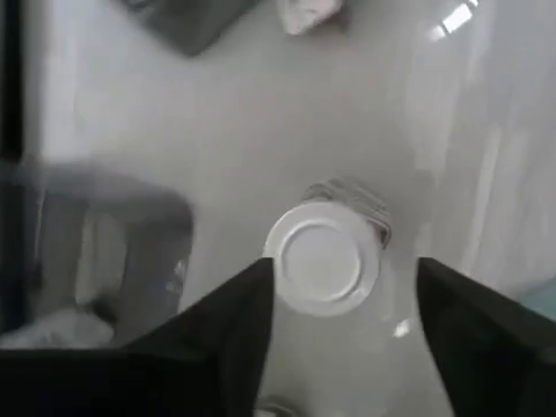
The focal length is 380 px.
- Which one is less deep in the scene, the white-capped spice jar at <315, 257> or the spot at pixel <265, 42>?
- The white-capped spice jar at <315, 257>.
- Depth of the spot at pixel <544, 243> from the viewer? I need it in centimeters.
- 21.3 cm.
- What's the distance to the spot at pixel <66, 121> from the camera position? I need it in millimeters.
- 291 mm.
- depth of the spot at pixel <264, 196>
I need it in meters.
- 0.259 m.
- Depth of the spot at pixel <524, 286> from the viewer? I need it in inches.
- 8.7 in.
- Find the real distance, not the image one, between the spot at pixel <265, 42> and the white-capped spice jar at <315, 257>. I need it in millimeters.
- 165 mm.
